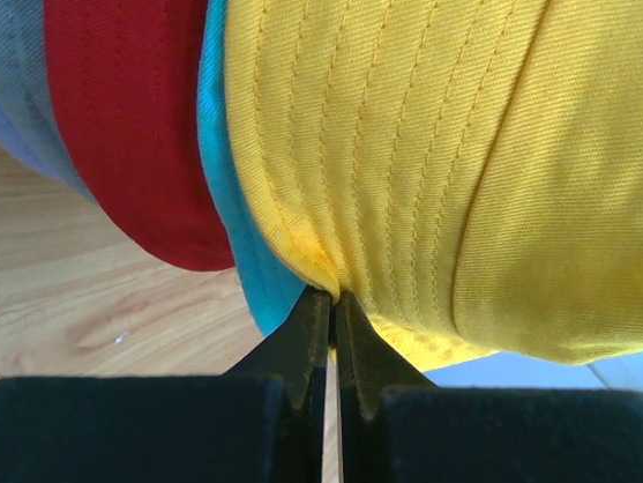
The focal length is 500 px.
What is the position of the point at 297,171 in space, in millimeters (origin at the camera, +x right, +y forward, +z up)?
(-6, 117, 16)

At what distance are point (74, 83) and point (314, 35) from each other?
0.061 metres

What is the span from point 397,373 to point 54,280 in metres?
0.197

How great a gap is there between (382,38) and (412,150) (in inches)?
0.93

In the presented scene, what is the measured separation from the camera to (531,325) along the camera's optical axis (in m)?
0.125

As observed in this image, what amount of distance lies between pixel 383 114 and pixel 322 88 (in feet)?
0.046

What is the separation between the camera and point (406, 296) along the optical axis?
131 mm

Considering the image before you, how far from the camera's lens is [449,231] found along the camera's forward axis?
0.115 m

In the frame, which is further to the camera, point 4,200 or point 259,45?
point 4,200

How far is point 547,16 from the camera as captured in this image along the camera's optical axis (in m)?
0.092

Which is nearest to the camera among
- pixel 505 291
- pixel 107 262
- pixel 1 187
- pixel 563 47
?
pixel 563 47

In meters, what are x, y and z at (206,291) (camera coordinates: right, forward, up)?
(-0.074, 0.322, -0.032)

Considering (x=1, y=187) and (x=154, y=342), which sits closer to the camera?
(x=1, y=187)

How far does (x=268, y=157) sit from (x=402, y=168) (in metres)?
0.031

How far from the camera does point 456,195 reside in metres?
0.109

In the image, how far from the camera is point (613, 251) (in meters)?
0.110

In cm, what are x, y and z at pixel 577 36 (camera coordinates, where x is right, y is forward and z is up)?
(4.9, 9.3, 3.9)

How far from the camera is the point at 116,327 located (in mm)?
261

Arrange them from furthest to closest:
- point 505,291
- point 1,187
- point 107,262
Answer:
1. point 107,262
2. point 1,187
3. point 505,291

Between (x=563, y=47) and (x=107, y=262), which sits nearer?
(x=563, y=47)

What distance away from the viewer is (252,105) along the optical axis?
0.109 m

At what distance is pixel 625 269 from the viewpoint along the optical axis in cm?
11.2
